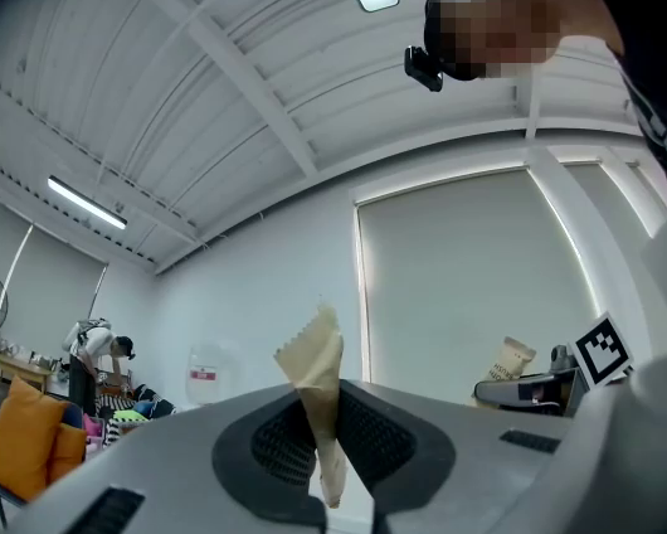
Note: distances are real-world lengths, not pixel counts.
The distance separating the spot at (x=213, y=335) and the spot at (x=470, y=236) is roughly 2.3 m.
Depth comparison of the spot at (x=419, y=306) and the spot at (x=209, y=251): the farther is the spot at (x=209, y=251).
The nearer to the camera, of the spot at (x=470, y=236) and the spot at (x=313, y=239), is the spot at (x=470, y=236).
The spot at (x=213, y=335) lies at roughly 1.6 m from the camera.
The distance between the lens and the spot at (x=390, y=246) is 1.4 m.
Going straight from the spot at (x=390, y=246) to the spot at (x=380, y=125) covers 1.1 m.
